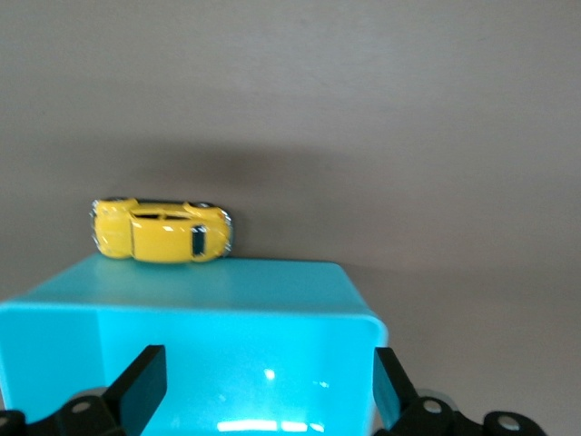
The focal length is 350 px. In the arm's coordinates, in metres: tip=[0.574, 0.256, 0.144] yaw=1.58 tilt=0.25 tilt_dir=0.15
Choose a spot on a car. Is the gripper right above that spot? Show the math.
Car: at (162, 231)
Going straight down, the gripper lands at: (274, 237)
Offset right in the picture ≈ -0.083 m
Offset up in the picture ≈ 0.022 m
Picture right, in the arm's axes = (cos(yaw), sin(yaw)) = (cos(1.58), sin(1.58)) = (-0.009, 1.000)
Picture up, in the arm's axes = (-sin(yaw), cos(yaw)) = (-1.000, -0.009)
Move = offset right · picture right + offset up · picture up = -0.083 · (-0.009, 1.000) + 0.022 · (-1.000, -0.009) = (-0.021, -0.083) m
New position = tip + move = (0.574, 0.256) + (-0.021, -0.083) = (0.553, 0.173) m
Length of the move = √((-0.021)² + (-0.083)²) = 0.086 m
Lined up (within 0.02 m)? 0.086 ≥ 0.02, so no
